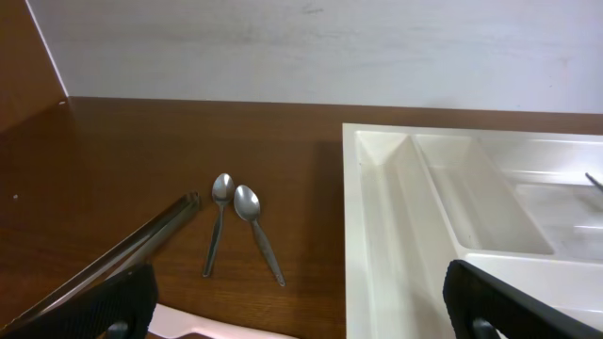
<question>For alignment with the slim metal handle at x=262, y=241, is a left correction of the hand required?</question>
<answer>yes</answer>
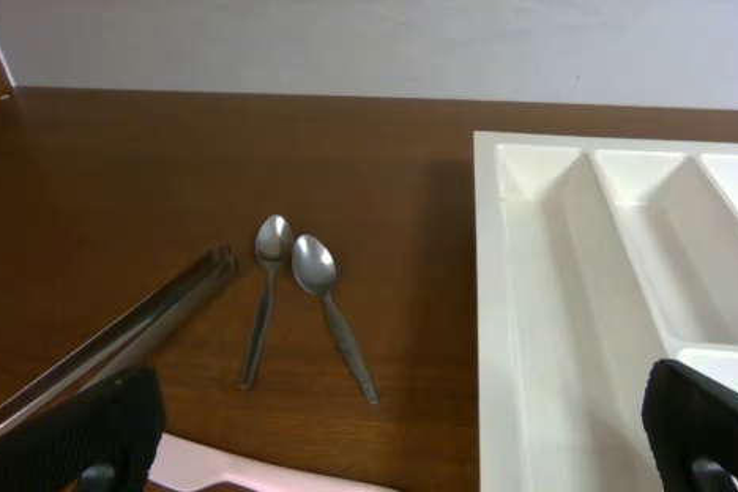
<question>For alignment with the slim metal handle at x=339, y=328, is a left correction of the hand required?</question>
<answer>yes</answer>
